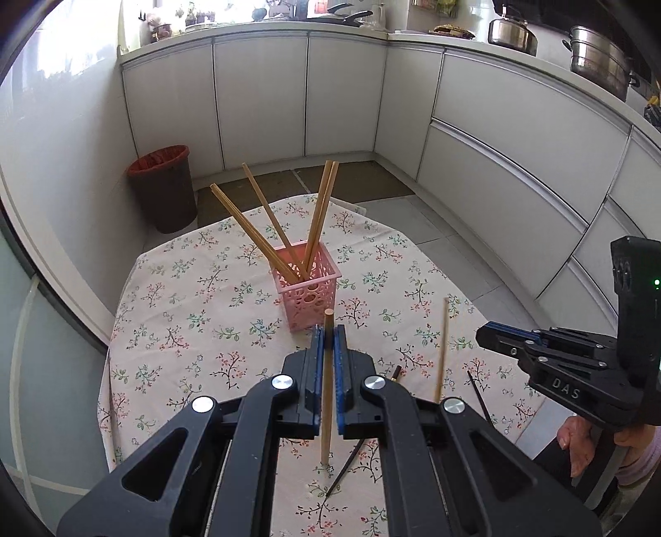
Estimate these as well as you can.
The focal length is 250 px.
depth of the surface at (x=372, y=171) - 50.9 in
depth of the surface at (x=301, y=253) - 13.5 in
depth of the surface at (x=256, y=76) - 31.5 in
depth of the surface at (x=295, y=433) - 2.5 in
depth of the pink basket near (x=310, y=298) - 12.6 in
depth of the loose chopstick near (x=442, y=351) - 13.4 in
